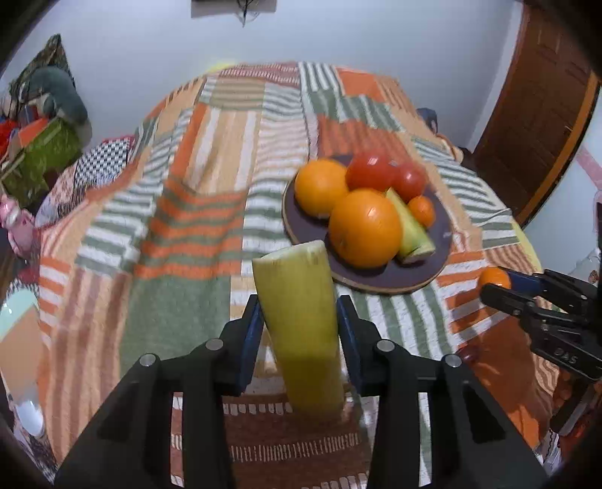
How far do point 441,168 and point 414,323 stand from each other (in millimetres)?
295

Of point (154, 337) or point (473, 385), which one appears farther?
point (154, 337)

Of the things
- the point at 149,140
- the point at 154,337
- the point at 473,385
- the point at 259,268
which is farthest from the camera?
the point at 149,140

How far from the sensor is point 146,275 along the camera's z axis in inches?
7.16

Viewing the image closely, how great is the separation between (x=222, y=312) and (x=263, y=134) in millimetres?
280

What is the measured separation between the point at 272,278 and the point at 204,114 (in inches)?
13.31

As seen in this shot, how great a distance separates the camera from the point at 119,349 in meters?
0.135

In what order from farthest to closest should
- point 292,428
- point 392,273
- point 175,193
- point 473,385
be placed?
1. point 175,193
2. point 392,273
3. point 292,428
4. point 473,385

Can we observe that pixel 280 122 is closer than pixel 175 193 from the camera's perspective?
No

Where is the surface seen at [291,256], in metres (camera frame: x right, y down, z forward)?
(-0.004, 0.005, 0.094)

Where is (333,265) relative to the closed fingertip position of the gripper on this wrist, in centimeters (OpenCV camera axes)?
(2.8, -1.5, 6.8)

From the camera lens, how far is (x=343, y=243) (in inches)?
7.25

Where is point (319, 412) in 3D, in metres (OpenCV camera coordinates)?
(0.011, 0.104, 0.114)

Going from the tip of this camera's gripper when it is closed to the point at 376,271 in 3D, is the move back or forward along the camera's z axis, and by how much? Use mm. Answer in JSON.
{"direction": "forward", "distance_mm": 71}

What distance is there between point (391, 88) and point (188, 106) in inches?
20.89

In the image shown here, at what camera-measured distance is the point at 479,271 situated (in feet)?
0.715

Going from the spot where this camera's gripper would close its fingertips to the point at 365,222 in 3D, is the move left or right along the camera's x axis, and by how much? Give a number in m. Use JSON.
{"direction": "right", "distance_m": 0.049}

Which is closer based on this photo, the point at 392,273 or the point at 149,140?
the point at 392,273

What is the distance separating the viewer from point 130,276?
0.172 m

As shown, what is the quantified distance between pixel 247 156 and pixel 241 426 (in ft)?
1.035

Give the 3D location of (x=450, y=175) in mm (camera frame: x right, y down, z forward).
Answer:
(261, -119, 331)

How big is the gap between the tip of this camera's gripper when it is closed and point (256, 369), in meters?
0.068

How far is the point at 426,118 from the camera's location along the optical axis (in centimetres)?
115.2

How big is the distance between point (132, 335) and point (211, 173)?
21.8cm

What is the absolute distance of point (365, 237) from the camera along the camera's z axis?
17.0 centimetres

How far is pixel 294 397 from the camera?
0.113 meters

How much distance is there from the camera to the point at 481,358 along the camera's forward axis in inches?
5.81
